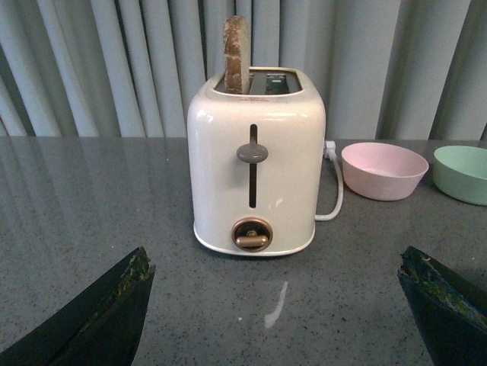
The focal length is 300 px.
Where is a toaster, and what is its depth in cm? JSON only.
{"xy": [256, 142], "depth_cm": 24.3}
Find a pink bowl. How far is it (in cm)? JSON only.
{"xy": [379, 177], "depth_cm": 38.7}
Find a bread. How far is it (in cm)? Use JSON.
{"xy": [236, 30], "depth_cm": 29.0}
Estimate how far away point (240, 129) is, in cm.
24.1
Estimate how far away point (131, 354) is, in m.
0.09
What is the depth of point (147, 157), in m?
0.54
